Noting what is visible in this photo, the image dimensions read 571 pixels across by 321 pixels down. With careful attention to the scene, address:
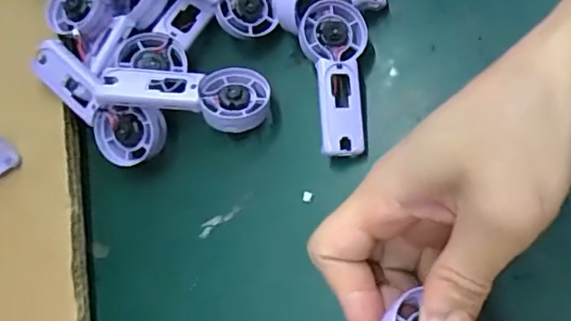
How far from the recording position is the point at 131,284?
35.4 cm

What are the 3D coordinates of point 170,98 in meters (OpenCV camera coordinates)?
(-0.062, -0.036, 0.335)

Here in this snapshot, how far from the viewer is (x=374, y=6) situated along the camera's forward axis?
34.6 centimetres

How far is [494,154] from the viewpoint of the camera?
0.624 feet

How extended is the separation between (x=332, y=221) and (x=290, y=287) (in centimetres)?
11.6

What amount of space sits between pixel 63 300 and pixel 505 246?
24.8cm

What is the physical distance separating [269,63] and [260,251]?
0.391 feet

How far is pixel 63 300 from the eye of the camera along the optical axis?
344 mm

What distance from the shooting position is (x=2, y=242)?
0.36 meters

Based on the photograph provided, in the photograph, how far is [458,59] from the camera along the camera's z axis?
32.3 centimetres

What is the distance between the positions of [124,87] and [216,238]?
100 mm

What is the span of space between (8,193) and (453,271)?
273 mm

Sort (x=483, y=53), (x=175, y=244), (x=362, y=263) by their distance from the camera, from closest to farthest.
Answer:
(x=362, y=263) → (x=483, y=53) → (x=175, y=244)

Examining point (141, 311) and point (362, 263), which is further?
point (141, 311)

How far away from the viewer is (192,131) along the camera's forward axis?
0.37m

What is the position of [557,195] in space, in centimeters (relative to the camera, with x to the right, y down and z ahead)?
(9.7, 1.3, 18.8)

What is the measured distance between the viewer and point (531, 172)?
0.615 feet

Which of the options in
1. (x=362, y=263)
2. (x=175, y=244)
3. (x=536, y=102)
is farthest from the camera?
(x=175, y=244)

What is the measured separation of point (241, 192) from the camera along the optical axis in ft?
1.15

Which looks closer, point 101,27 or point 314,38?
point 314,38

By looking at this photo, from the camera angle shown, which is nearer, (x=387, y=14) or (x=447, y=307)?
(x=447, y=307)

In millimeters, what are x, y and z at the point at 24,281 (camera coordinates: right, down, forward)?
(-138, 64, 354)

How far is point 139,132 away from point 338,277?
0.18 m
